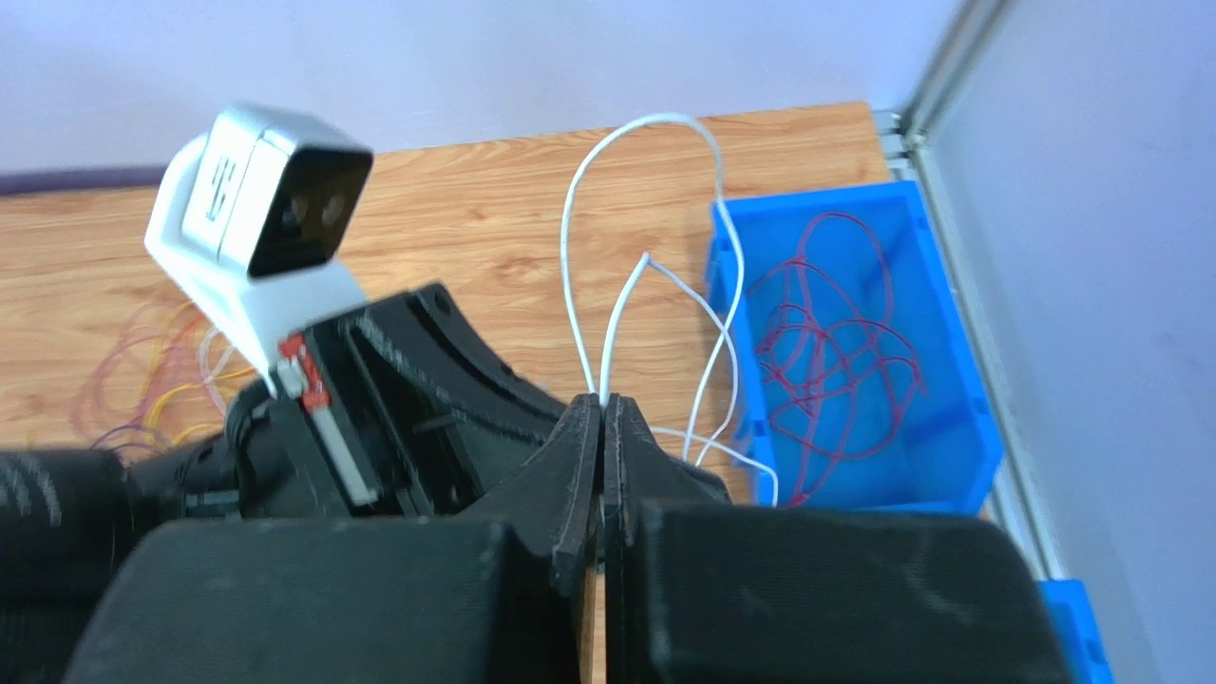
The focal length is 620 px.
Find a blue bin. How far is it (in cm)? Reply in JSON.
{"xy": [926, 471], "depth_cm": 44.9}
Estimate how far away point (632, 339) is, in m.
0.540
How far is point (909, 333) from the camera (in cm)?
45.7
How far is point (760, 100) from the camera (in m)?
0.605
